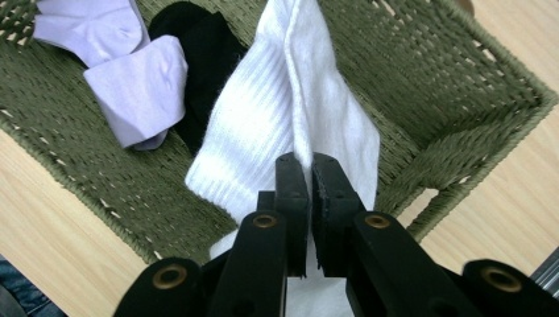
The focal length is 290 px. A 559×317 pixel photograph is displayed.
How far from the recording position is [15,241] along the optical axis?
1.006 feet

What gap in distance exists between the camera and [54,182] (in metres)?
0.305

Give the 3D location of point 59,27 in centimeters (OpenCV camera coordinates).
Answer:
(-20.8, -12.4, 27.0)

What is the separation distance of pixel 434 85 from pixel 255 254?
0.270 m

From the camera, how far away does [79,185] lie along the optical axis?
0.611 ft

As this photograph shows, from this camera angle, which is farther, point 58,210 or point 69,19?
point 58,210

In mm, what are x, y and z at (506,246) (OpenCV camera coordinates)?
(240, 93, 299)

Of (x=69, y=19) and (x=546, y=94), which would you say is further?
(x=69, y=19)

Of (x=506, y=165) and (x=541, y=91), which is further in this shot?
(x=506, y=165)

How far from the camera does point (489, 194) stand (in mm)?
299

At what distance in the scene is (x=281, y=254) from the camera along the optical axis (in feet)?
0.198

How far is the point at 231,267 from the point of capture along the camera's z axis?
0.186 ft

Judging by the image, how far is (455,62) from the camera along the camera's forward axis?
0.222 meters

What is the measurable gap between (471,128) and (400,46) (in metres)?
0.094

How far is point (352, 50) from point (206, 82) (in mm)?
152

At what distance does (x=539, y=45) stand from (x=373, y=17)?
19.2 centimetres

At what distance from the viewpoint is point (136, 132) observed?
26.5 centimetres
